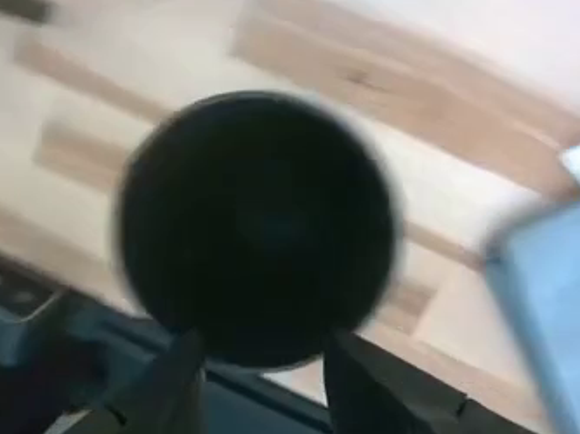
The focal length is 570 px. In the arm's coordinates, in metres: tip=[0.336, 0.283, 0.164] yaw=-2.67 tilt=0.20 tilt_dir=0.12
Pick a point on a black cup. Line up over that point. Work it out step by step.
Black cup: pixel (256, 287)
Spot straight below the gripper: (282, 270)
Gap right in the image ~ -0.007 m
Gap up in the image ~ -0.005 m
Image right, in the arm's axes = (cos(yaw), sin(yaw)) = (cos(-2.67), sin(-2.67)) = (-0.891, -0.454)
Image up, in the arm's axes = (-sin(yaw), cos(yaw)) = (0.454, -0.891)
Move = gap right * image right + gap up * image up = -0.007 * (-0.891, -0.454) + (-0.005) * (0.454, -0.891) = (0.004, 0.008) m
New position = tip + move = (0.336, 0.283) + (0.004, 0.008) = (0.340, 0.291) m
Length of the move = sqrt(0.004**2 + 0.008**2) = 0.009 m
Lined up already (within 0.02 m)? 0.009 < 0.02, so yes
